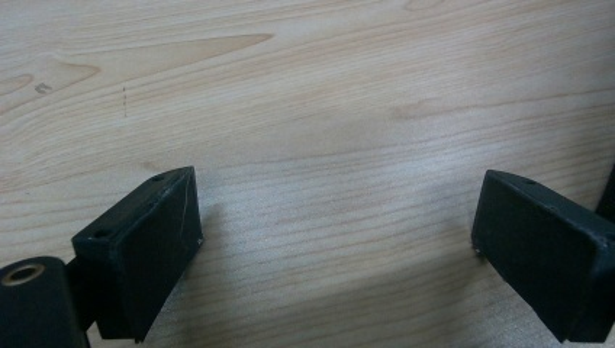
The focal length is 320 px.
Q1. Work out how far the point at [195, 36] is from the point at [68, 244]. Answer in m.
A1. 0.095 meters

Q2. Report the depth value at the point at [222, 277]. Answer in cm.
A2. 9.4 centimeters

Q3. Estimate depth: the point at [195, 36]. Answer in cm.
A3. 13.8 centimeters

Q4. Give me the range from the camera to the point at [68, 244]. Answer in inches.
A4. 3.9 inches

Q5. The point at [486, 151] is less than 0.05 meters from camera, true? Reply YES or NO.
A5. NO

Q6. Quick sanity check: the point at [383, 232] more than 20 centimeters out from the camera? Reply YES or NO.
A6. NO

